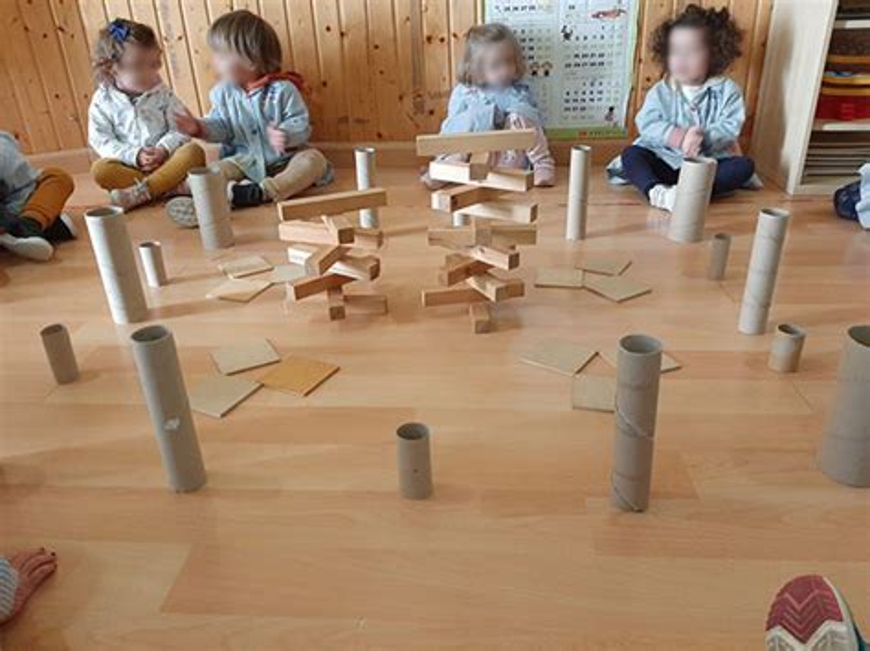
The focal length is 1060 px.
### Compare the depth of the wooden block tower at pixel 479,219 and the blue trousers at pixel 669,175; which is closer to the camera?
The wooden block tower.

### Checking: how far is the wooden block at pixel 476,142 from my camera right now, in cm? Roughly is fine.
175 cm.

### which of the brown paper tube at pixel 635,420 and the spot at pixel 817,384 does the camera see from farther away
The spot at pixel 817,384.

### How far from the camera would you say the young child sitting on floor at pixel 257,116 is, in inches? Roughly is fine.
107 in.

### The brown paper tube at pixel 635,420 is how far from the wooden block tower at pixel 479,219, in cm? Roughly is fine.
63 cm.

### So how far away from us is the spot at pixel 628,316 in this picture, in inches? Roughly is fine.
74 in.

